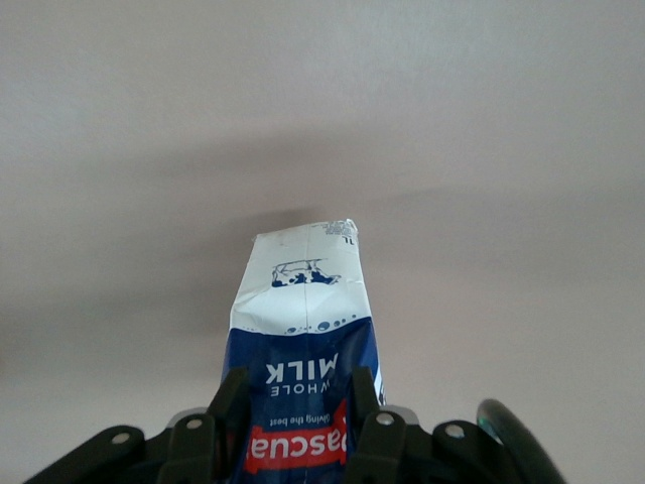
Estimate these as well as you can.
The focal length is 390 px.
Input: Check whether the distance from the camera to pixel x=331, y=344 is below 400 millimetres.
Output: Yes.
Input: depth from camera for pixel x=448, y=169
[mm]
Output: 379
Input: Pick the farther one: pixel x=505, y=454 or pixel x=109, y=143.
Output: pixel x=109, y=143
